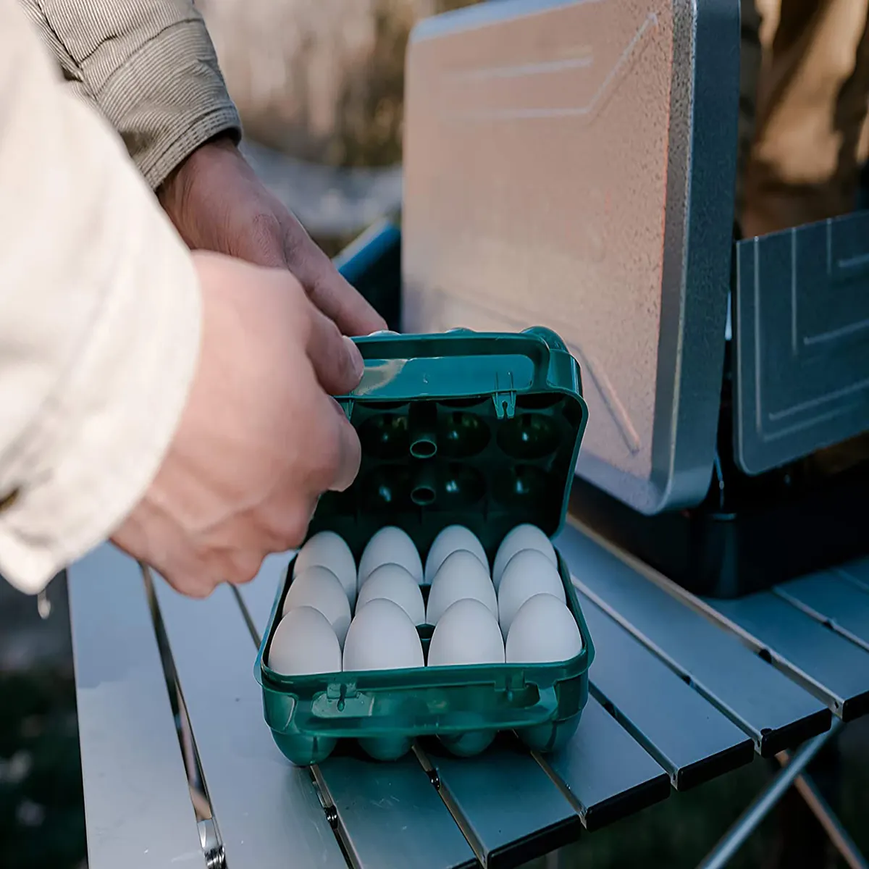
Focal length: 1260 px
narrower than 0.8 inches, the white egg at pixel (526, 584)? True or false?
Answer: False.
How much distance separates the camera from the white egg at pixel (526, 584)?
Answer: Its depth is about 29.8 inches.
